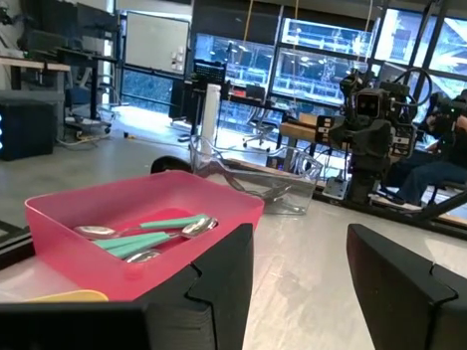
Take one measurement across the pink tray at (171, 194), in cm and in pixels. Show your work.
Real span ≈ 28.3 cm
Opposite edges: (38, 257), (261, 214)
Span in the image = √((261 - 38)² + (257 - 214)²) = 227 px
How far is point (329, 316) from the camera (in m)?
0.378
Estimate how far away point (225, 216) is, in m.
0.522
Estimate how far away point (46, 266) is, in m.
0.361
